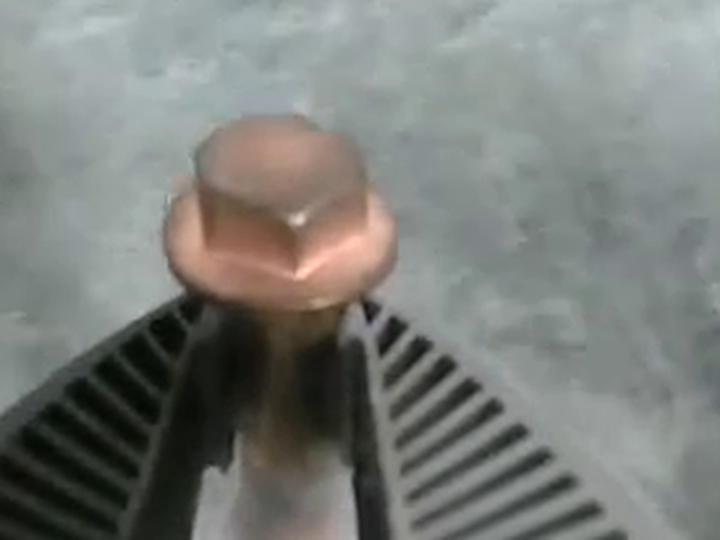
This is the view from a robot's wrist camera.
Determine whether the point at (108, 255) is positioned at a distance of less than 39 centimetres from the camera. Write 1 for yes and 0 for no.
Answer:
1
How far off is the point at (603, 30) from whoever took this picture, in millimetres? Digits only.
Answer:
204
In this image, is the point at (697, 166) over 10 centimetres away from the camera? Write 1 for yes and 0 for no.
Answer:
1
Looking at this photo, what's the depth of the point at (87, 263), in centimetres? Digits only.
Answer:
20.6
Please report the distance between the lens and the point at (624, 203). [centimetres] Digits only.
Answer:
20.3
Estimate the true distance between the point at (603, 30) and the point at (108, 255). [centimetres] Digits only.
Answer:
9.5
